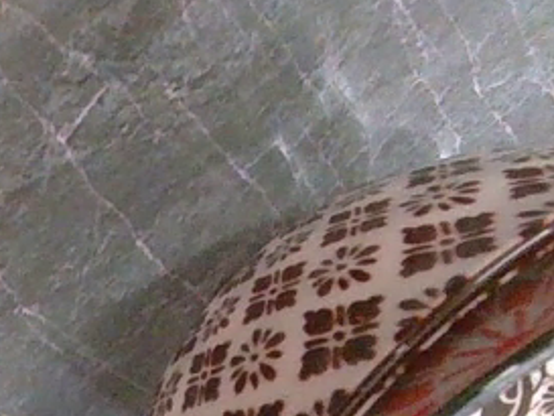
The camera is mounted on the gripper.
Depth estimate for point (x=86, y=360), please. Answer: ~121 mm
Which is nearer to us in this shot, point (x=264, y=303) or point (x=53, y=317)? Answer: point (x=264, y=303)
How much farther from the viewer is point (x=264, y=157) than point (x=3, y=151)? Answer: ~24 mm
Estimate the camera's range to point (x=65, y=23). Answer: ~101 mm
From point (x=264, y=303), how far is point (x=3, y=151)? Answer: ~43 mm
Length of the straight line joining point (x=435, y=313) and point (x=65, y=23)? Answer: ~62 mm
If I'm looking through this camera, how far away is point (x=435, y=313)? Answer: ~65 mm
